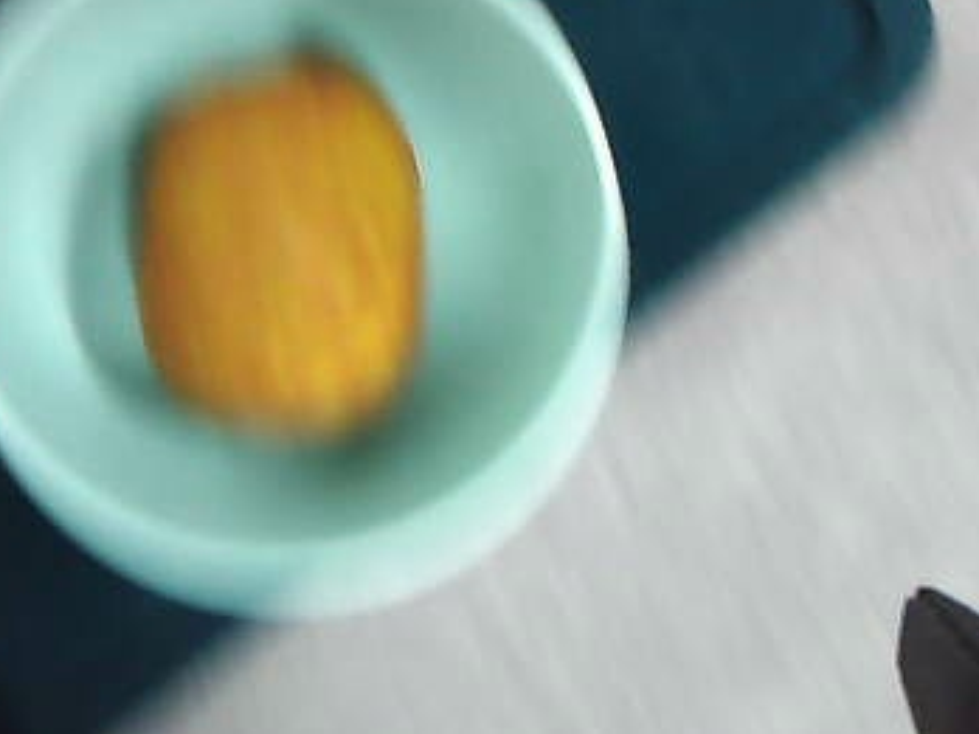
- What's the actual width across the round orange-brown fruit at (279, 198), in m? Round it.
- Around 0.05 m
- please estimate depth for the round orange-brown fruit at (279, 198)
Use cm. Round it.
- Around 24 cm
